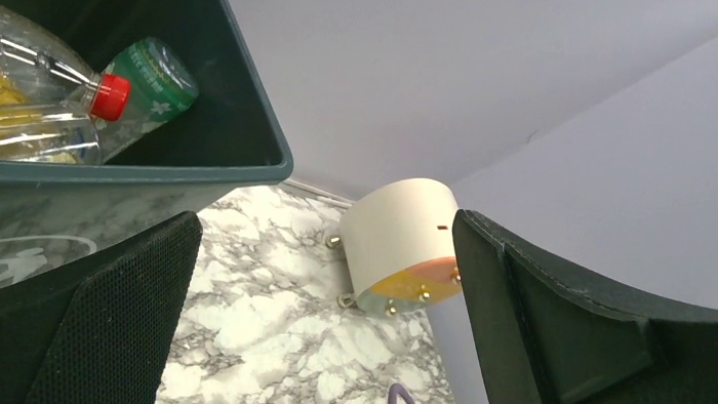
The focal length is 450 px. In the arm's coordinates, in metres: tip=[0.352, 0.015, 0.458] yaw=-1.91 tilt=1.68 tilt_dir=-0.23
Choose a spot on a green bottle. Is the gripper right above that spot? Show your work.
Green bottle: pixel (148, 63)
Spot straight below the gripper: below the picture
Error right in the picture ≈ -0.059 m
Error up in the picture ≈ 0.206 m
Picture right, in the arm's axes = (cos(yaw), sin(yaw)) = (cos(-1.91), sin(-1.91)) = (-0.333, -0.943)
Picture up, in the arm's axes = (-sin(yaw), cos(yaw)) = (0.943, -0.333)
Move = error right · picture right + error up · picture up = -0.059 · (-0.333, -0.943) + 0.206 · (0.943, -0.333) = (0.214, -0.013) m
Goal = tip + move = (0.352, 0.015) + (0.214, -0.013) = (0.566, 0.002) m
Length of the move = √(0.214² + (-0.013)²) = 0.214 m
Lined up (within 0.02 m)? 0.214 ≥ 0.02, so no
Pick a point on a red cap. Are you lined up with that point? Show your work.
Red cap: pixel (114, 88)
Spot straight below the gripper: below the picture
Error right in the picture ≈ -0.067 m
Error up in the picture ≈ 0.171 m
Picture right, in the arm's axes = (cos(yaw), sin(yaw)) = (cos(-1.91), sin(-1.91)) = (-0.333, -0.943)
Picture up, in the arm's axes = (-sin(yaw), cos(yaw)) = (0.943, -0.333)
Move = error right · picture right + error up · picture up = -0.067 · (-0.333, -0.943) + 0.171 · (0.943, -0.333) = (0.184, 0.006) m
Goal = tip + move = (0.352, 0.015) + (0.184, 0.006) = (0.536, 0.021) m
Length of the move = √(0.184² + 0.006²) = 0.184 m
Lined up (within 0.02 m)? 0.184 ≥ 0.02, so no
